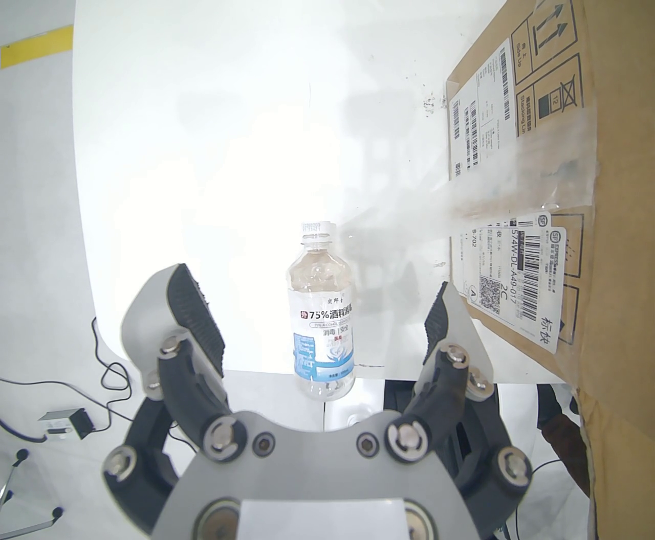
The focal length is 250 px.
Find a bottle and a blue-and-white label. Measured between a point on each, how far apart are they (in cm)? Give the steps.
Bottle: at (319, 280), depth: about 22.8 cm
Blue-and-white label: at (321, 317), depth: about 22.8 cm
Offset across the image: about 3.5 cm
Depth offset = 22.8 - 22.8 = 0.0 cm
Straight-line distance = sqrt(offset across the image^2 + depth offset^2) = sqrt(3.5^2 + 0.0^2) = 3.5 cm
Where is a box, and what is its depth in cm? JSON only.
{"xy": [555, 106], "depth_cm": 10.9}
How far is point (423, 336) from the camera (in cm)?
29.2
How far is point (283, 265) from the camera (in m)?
0.285
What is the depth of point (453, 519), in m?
0.044
